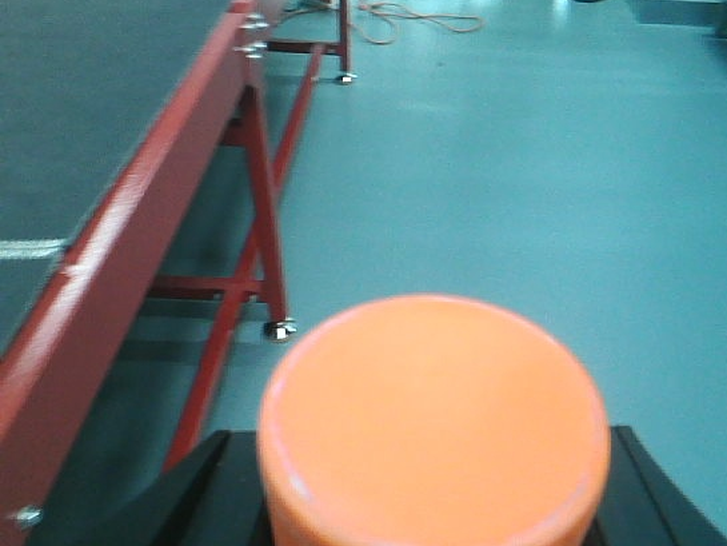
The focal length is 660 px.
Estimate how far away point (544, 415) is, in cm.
9.3
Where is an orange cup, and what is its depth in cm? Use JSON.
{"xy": [434, 446], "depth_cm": 8.8}
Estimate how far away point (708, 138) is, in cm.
230.1
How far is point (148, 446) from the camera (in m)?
1.345
